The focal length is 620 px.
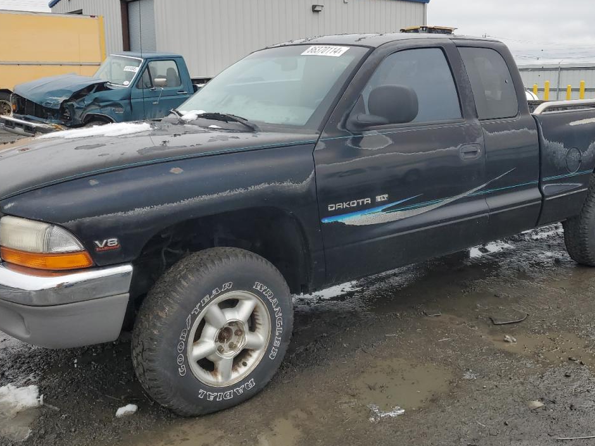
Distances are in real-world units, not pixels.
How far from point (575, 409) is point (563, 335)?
933 mm

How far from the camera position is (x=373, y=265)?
3571 millimetres

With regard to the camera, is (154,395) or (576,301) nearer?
(154,395)

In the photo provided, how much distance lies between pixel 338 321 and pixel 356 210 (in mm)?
1097

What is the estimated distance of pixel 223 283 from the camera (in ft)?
9.63

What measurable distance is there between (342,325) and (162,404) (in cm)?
152

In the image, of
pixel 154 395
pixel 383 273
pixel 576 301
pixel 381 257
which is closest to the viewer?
pixel 154 395

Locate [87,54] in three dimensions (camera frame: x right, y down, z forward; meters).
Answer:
(-5.41, -4.38, 16.27)

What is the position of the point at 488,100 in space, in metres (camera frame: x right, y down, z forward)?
(1.31, -0.84, 4.16)

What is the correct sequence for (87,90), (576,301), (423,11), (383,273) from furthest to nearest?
1. (423,11)
2. (87,90)
3. (383,273)
4. (576,301)

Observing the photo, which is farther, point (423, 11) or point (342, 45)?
point (423, 11)

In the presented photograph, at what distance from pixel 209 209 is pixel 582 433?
2.02 meters

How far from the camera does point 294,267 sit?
134 inches

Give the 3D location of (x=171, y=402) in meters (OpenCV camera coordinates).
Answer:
(-0.58, 0.83, 2.93)

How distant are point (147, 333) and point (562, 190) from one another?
129 inches

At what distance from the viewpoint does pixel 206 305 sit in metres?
2.92

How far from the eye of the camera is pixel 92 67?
16.3 metres

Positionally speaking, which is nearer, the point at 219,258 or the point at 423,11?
the point at 219,258

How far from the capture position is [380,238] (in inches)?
139

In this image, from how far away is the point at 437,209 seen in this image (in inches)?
149

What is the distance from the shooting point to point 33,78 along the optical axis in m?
15.4

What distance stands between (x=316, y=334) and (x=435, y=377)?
0.89m

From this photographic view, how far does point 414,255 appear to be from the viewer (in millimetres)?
3749
